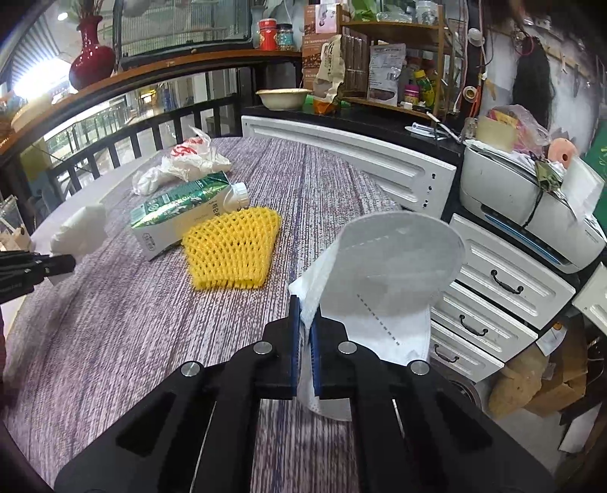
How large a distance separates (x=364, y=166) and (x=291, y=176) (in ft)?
0.976

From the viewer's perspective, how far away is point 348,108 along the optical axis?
689 mm

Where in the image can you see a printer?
(531, 205)

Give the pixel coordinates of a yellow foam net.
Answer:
(231,254)

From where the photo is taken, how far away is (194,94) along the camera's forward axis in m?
1.098

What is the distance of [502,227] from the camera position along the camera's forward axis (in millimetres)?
374

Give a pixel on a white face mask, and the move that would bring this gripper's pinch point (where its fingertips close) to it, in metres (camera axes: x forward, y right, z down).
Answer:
(387, 281), offset (0.017, 0.053, -0.013)

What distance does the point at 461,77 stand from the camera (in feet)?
1.566

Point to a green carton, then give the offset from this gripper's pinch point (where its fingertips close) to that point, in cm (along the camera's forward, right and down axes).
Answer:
[182,212], offset (7.8, -12.2, -6.9)

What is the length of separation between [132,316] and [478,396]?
42.06 inches

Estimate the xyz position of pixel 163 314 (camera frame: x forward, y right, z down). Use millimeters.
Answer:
(163, -119, 58)

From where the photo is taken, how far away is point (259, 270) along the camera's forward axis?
184 millimetres

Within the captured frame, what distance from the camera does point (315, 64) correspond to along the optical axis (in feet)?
2.426

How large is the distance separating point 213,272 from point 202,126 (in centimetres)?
145.5

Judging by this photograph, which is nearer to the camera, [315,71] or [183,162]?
[183,162]

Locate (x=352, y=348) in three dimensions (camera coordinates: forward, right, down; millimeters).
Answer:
(77, 17, 37)

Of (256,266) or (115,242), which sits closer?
(256,266)

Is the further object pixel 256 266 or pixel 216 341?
pixel 256 266

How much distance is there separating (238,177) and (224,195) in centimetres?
13.6

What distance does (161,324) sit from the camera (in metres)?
0.156

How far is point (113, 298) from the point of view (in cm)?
17.0
